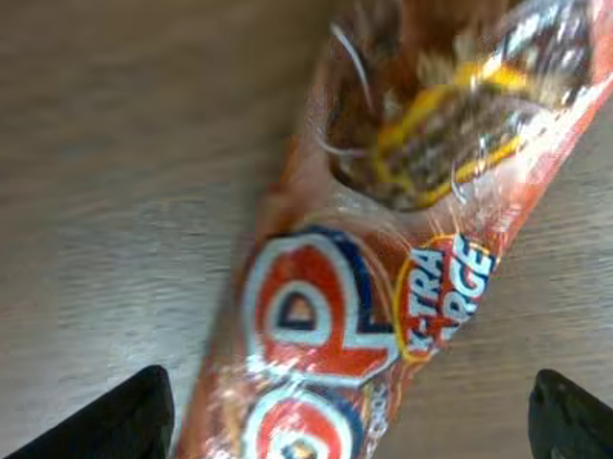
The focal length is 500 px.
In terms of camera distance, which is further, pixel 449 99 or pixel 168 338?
pixel 168 338

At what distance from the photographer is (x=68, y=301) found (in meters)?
0.13

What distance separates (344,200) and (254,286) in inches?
1.08

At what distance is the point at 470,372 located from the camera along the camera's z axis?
0.12 meters

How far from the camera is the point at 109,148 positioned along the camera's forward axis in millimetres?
112

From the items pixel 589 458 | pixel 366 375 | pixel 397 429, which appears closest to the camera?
pixel 589 458

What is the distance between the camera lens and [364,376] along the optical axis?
103 mm

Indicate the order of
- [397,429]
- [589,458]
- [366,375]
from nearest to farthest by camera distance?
[589,458] < [366,375] < [397,429]

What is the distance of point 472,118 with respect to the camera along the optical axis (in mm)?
84

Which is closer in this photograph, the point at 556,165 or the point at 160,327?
the point at 556,165

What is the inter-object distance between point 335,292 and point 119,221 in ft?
0.18

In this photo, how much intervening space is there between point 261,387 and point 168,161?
5.3 cm

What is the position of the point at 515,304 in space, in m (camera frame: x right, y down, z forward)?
(0.046, 0.017, 0.107)

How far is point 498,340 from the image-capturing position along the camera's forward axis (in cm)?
11.1

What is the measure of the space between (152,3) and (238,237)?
0.166 ft

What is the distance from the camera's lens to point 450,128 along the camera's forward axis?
8.5 centimetres

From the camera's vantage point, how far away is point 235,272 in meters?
0.12

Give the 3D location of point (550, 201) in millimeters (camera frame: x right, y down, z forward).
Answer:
(50, -6, 97)

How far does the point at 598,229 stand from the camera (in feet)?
0.32

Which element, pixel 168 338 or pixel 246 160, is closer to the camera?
pixel 246 160

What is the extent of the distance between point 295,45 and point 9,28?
60 millimetres

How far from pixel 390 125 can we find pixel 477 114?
1.5 centimetres

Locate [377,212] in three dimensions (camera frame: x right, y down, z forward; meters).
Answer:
(0.014, -0.003, 0.094)
